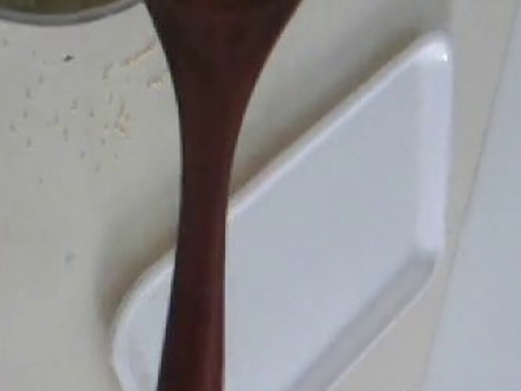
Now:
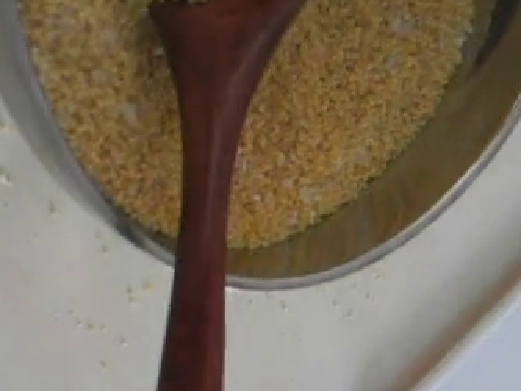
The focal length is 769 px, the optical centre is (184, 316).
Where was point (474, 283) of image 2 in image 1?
hidden
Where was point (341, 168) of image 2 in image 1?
out of view
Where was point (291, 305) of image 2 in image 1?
[36, 145]
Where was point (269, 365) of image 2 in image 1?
[13, 205]
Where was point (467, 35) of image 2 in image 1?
out of view
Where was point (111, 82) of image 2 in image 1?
out of view
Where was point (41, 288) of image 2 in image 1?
out of view
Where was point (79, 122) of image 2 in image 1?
out of view
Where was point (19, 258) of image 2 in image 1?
out of view
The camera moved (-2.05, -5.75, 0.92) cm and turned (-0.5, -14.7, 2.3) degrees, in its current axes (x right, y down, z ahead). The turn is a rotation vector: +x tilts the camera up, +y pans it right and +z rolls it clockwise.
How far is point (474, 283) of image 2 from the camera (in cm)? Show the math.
In image 1: hidden, so can't triangulate
Depth ≈ 32.1 cm
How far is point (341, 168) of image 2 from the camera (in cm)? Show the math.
In image 1: out of view, so can't triangulate
Depth ≈ 18.0 cm
